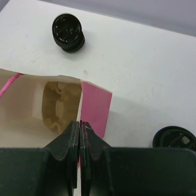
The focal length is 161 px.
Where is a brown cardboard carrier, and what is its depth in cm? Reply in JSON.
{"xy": [59, 105], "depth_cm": 29.8}
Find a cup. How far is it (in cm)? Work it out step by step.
Location: (68, 32)
Opposite edges: (62, 13), (72, 52)
Span in pixels = sqrt((72 - 62)**2 + (52 - 13)**2) = 40 px
Physical span ~ 12.1 cm
Distance = focal length * physical span / span in pixels = 161 * 12.1 / 40 = 48.7 cm
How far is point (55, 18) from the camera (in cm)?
64.1
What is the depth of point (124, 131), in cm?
44.3
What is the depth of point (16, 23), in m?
0.658
